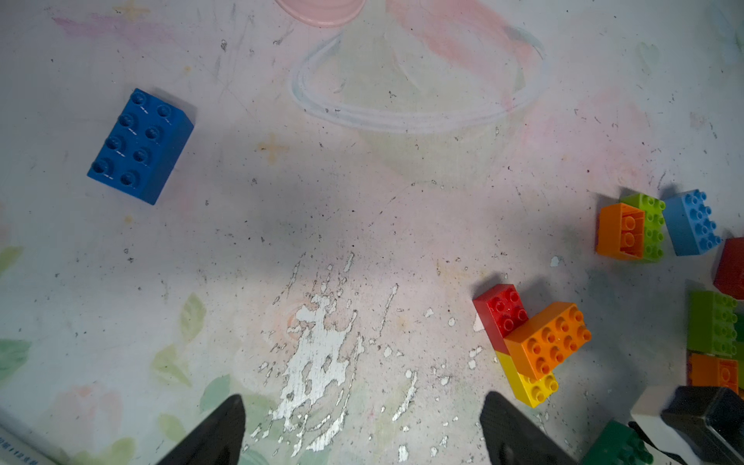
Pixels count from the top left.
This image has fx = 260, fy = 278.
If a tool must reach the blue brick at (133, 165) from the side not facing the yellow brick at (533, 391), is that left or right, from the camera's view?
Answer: left
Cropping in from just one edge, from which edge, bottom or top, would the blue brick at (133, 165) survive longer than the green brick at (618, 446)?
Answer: bottom
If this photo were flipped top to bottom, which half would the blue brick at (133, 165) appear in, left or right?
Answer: left
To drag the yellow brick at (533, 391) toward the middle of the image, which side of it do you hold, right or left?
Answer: left
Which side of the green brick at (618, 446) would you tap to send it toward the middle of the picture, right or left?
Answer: right
